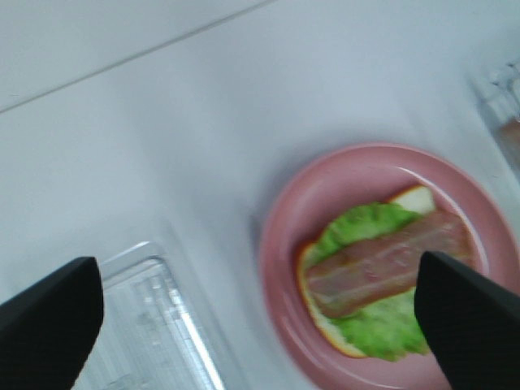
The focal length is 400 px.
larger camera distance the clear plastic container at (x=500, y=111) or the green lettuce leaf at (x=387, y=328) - The clear plastic container.
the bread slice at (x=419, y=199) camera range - 0.33 m.
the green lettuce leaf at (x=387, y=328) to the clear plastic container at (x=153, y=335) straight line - 0.18 m.
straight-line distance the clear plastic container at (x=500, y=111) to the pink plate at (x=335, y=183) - 0.16 m.
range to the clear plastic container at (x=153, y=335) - 0.32 m.
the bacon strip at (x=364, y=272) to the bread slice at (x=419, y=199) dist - 0.08 m.
